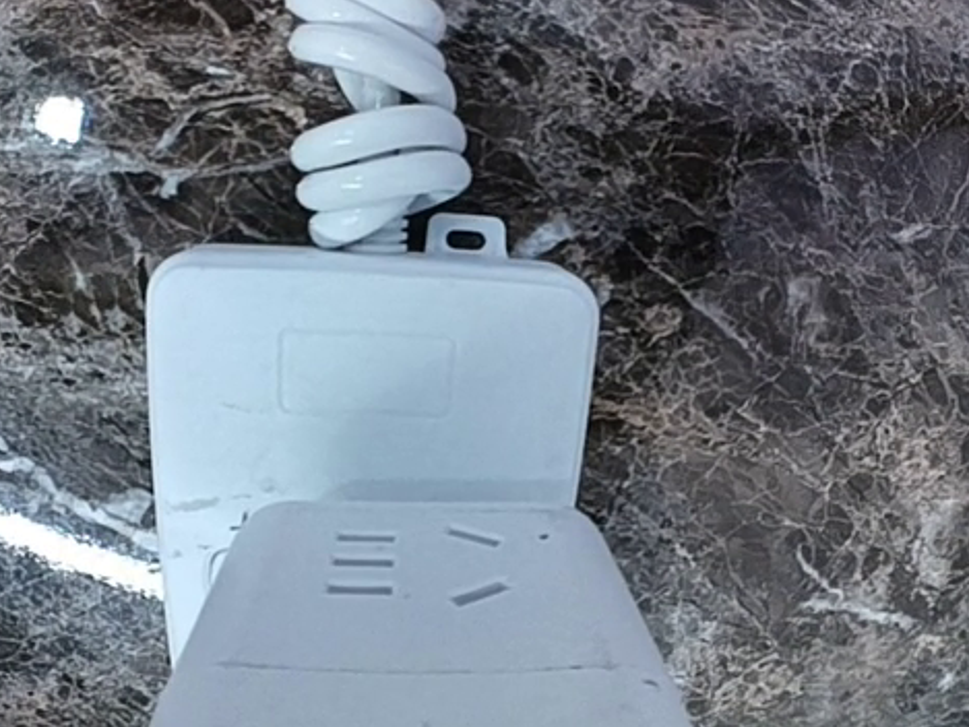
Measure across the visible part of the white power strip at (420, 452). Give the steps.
Physical size ≈ 7.7 cm
Edge pixels: (151, 452), (581, 452)
Apparent size = 581 − 151 = 430 px
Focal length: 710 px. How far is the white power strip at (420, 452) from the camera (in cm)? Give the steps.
Distance = focal length × physical size ÷ apparent size = 710 × 7.7 ÷ 430 = 12.7 cm
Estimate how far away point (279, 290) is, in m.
0.115
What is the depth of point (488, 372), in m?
0.119
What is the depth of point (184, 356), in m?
0.117
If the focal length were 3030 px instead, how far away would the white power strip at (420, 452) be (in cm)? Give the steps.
Distance = focal length × physical size ÷ apparent size = 3030 × 7.7 ÷ 430 = 54.3 cm
